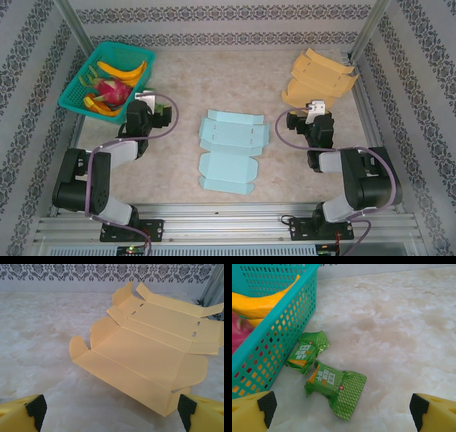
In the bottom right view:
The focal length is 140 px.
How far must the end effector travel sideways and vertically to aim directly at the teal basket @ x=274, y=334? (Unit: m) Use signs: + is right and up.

-0.09, 0.01

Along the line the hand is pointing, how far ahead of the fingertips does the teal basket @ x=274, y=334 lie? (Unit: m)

0.10

